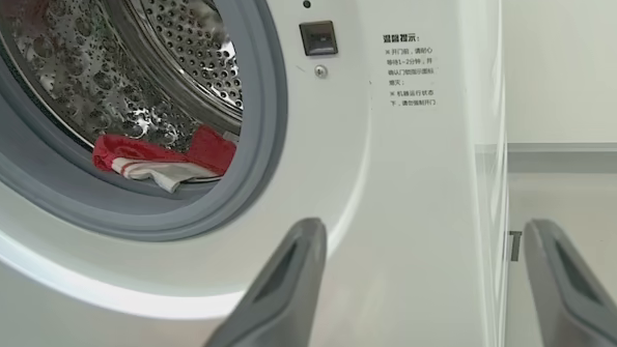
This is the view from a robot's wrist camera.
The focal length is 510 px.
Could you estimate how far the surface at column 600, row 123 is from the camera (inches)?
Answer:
Its depth is about 33.4in.
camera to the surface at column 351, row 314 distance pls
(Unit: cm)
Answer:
The surface at column 351, row 314 sits about 42.2cm away.
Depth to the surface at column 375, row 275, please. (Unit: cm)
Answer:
It's roughly 39.2cm from the lens.
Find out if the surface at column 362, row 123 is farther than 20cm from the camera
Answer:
yep
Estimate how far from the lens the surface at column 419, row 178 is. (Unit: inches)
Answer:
Looks like 13.3in.
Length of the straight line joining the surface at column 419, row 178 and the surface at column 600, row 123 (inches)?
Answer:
About 26.9in apart.
